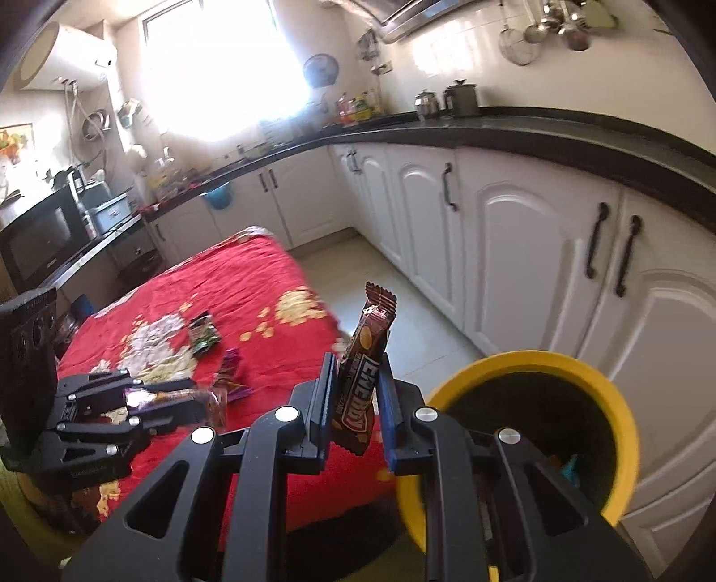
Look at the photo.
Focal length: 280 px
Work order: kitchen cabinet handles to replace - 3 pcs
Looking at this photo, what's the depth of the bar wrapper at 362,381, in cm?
10.8
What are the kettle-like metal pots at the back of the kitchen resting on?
The dark countertop
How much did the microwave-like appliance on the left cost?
The photo doesn't show what it cost, so I can't tell.
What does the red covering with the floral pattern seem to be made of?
Fabric
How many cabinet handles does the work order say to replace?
3 pcs
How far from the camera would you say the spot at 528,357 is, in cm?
28.1
